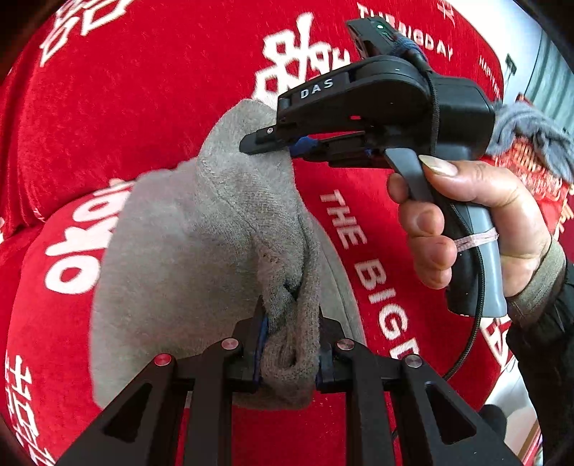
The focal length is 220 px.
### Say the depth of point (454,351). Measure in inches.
Its depth is about 6.7 in.

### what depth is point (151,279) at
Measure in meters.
That's 0.140 m.

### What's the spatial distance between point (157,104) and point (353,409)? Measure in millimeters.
Around 354 mm.

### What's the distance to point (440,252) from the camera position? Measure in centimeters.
I'd estimate 9.2 cm.

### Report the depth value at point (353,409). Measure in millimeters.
Depth: 47 mm.

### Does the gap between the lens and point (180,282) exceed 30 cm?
nope

